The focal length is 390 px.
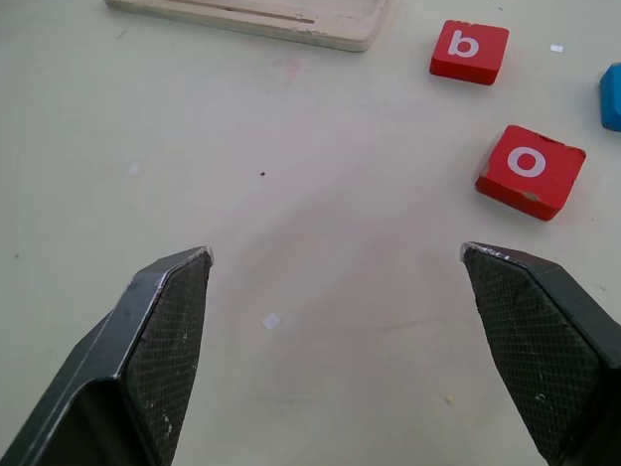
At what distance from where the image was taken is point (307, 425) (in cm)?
11.9

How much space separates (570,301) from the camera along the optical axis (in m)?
0.07

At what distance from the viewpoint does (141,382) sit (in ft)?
0.20

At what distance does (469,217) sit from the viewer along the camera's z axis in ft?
0.50

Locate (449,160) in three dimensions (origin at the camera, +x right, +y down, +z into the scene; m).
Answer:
(0.059, -0.031, 0.166)

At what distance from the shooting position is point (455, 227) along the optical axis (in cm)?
15.1

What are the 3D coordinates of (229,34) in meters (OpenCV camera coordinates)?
(-0.046, -0.113, 0.221)

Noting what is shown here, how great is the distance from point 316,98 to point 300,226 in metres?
0.07

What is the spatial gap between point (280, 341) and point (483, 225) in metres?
0.09

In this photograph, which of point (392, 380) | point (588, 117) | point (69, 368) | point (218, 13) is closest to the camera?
point (69, 368)

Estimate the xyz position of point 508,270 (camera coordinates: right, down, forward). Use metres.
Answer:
(0.041, 0.008, 0.081)

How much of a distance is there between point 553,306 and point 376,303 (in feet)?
0.24

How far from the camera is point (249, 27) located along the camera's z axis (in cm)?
21.9

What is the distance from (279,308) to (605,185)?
0.442 feet

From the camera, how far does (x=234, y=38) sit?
8.63 inches

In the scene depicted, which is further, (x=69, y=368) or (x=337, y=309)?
(x=337, y=309)

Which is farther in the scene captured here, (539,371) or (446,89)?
(446,89)

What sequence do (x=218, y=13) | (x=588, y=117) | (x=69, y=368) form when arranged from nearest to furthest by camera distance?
(x=69, y=368) < (x=588, y=117) < (x=218, y=13)

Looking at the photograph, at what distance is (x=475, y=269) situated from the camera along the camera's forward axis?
9.9cm

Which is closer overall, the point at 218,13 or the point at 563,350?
the point at 563,350

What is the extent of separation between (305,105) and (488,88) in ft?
0.28

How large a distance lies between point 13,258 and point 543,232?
218 mm

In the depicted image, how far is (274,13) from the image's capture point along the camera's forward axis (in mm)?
222
